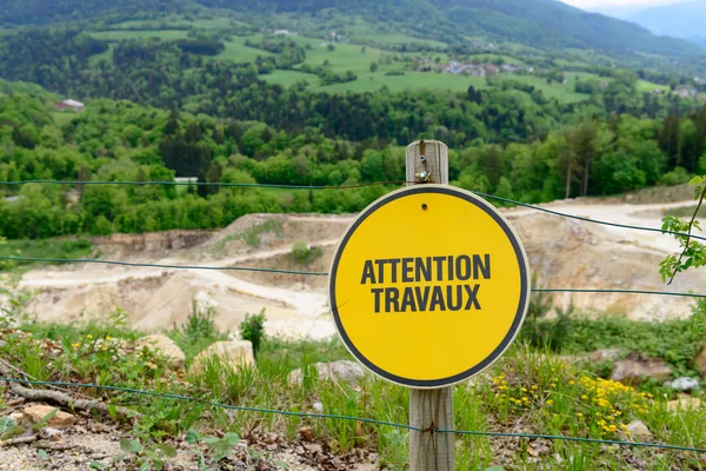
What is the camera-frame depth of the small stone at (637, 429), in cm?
378.9
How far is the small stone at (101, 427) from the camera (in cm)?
335.0
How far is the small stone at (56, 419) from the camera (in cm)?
334.8
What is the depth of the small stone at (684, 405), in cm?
476.0
